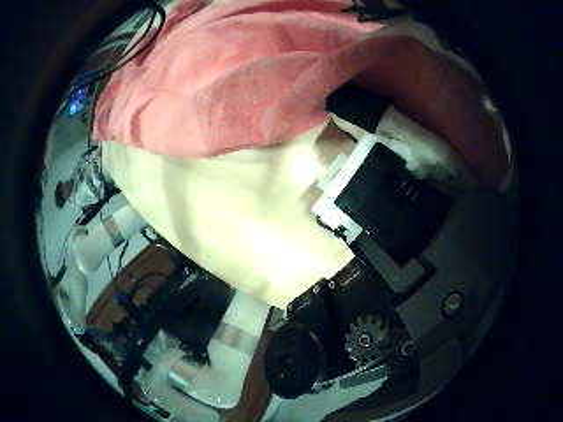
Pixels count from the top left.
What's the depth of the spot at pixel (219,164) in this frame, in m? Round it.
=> about 0.13 meters
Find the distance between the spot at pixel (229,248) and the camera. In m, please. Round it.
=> about 0.19 meters
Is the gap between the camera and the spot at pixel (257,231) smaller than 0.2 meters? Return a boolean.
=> true
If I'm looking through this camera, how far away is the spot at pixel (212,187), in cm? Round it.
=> about 15 centimeters
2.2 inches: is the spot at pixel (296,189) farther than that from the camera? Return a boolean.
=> true
